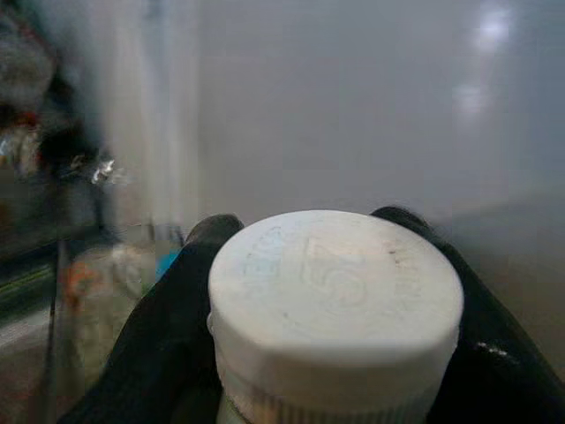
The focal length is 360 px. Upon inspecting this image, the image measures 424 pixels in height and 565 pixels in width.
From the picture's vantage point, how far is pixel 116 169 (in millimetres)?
466

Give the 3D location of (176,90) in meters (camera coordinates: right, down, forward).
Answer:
(-0.096, -0.106, 0.322)

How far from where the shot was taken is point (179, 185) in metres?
0.36

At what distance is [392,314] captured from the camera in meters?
0.05

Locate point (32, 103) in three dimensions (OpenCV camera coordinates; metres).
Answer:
(-0.307, -0.127, 0.436)

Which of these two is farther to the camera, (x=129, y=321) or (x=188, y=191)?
(x=188, y=191)

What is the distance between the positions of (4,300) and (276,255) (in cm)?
50.3

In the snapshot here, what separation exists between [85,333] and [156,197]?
16.2 cm

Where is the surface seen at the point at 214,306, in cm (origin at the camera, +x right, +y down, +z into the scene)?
(-1.0, 1.5, 5.5)

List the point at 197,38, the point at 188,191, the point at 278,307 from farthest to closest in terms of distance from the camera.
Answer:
the point at 188,191
the point at 197,38
the point at 278,307

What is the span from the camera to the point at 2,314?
0.40 meters

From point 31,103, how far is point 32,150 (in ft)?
0.19

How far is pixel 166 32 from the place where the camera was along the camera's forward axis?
1.011 ft

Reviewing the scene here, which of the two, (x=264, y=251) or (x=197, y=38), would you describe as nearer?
(x=264, y=251)

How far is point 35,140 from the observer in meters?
0.44

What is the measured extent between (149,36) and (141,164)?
15.7 cm

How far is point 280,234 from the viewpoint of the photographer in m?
0.07

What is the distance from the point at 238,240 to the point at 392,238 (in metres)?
0.03

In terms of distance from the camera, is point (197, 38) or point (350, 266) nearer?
point (350, 266)

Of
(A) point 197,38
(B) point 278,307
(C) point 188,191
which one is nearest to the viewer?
(B) point 278,307

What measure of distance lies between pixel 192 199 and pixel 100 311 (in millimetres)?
126

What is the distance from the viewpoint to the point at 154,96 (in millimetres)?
352

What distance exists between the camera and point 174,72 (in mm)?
317
